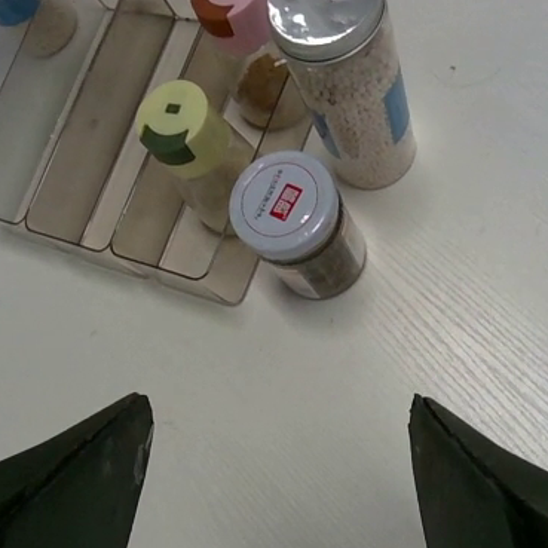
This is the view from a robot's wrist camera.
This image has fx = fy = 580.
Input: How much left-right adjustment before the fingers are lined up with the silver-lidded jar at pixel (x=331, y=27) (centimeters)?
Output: 2 cm right
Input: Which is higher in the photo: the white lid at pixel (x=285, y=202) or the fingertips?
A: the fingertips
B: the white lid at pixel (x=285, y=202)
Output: B
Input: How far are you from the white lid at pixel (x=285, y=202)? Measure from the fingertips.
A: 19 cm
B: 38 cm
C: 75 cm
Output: A
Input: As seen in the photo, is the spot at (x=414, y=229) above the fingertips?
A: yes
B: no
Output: A
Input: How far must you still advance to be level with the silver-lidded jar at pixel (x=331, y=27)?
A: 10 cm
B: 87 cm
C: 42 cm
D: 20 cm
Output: D
